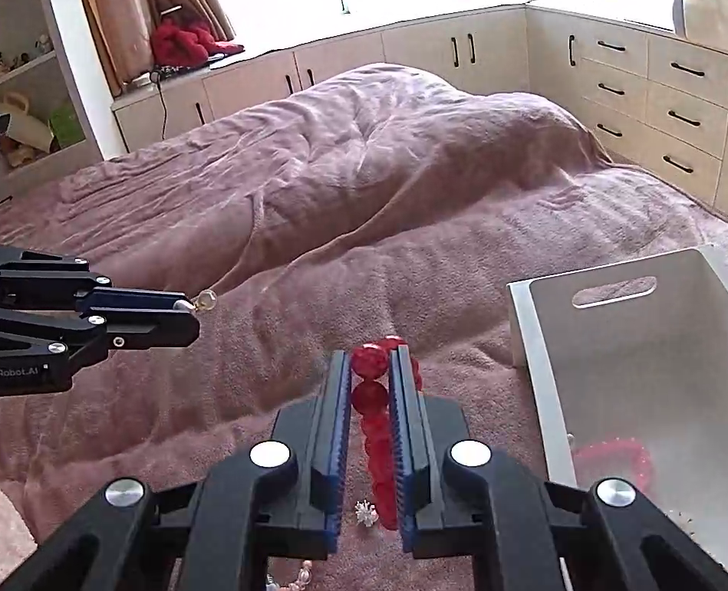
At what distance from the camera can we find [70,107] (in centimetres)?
113.0

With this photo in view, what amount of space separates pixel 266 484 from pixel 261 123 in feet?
3.61

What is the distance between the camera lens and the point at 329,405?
0.10 m

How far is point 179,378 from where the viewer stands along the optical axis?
1.478 feet

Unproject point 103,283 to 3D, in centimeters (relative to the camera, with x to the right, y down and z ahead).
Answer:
(-13.3, -0.3, 21.6)

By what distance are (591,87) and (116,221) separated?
5.627ft

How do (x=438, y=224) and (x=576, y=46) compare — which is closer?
(x=438, y=224)

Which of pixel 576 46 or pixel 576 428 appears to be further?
pixel 576 46

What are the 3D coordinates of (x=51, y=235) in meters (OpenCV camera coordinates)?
(-0.688, -0.112, 0.866)

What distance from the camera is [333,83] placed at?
1.17 meters

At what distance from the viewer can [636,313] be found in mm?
367

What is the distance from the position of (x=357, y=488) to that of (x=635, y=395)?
245 millimetres

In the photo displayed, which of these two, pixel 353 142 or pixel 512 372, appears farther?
pixel 353 142

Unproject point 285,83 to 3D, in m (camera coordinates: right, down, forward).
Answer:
(-0.301, -0.795, 1.641)

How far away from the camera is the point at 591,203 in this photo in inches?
21.07

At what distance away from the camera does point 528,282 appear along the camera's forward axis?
14.08 inches

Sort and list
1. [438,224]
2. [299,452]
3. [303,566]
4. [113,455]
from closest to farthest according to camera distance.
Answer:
[299,452], [303,566], [113,455], [438,224]

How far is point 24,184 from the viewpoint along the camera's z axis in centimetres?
117.0

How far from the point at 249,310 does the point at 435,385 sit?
0.21 meters

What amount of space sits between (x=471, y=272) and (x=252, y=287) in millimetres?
245

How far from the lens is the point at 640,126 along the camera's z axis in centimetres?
142.0

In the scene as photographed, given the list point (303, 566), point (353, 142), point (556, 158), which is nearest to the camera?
point (303, 566)

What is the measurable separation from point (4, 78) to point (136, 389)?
1.22 metres
